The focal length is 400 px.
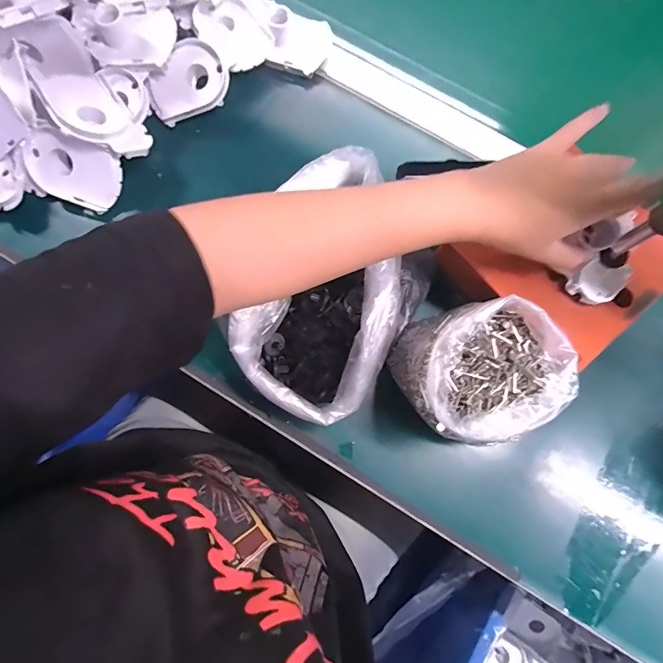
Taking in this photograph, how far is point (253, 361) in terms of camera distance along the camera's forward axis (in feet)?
1.07

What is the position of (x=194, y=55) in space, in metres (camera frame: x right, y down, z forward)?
(-0.137, -0.275, 0.403)

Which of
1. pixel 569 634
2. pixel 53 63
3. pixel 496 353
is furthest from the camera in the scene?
pixel 569 634

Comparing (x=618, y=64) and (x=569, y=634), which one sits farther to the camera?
(x=618, y=64)

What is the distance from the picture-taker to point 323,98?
459mm

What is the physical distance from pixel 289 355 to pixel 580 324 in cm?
24.1

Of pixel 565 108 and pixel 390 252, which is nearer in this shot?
pixel 390 252

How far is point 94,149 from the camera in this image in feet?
1.22

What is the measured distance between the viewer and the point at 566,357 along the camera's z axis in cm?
30.3

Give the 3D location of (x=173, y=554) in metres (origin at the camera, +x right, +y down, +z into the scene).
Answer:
(-0.081, 0.115, 0.203)

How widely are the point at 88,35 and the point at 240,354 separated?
35.4cm

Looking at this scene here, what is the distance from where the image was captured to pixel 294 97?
458mm

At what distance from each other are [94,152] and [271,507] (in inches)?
14.91

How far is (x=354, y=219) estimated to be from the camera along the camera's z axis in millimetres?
250

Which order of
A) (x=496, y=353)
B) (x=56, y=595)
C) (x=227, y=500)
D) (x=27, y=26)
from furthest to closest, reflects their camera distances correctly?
(x=27, y=26) → (x=496, y=353) → (x=227, y=500) → (x=56, y=595)

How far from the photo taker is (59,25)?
0.37m

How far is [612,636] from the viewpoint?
364 millimetres

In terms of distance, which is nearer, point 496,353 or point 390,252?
point 390,252

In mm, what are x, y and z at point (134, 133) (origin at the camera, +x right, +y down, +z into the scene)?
(-184, -185, 376)

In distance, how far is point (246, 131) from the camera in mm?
453

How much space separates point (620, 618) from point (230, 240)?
0.48 meters

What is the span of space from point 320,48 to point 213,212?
30.8 cm

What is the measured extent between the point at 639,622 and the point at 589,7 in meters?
1.75
